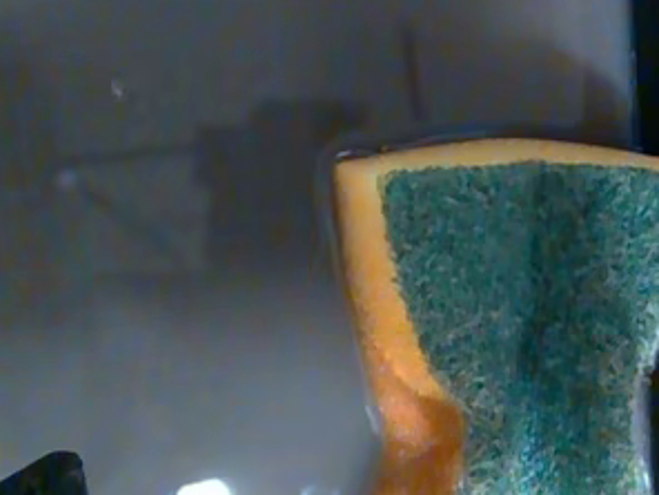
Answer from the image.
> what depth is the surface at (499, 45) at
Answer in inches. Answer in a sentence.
Looking through the camera, the surface at (499, 45) is about 5.1 inches away.
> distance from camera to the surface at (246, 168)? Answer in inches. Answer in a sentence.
Judging by eye, the surface at (246, 168) is 5.0 inches from the camera.
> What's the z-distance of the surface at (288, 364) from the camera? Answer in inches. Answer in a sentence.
In this image, the depth of the surface at (288, 364) is roughly 5.2 inches.
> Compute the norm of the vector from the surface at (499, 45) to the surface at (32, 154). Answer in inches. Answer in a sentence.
The vector from the surface at (499, 45) to the surface at (32, 154) has a length of 3.3 inches.
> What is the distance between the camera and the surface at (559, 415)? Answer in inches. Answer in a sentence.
Measured from the camera, the surface at (559, 415) is 4.1 inches away.
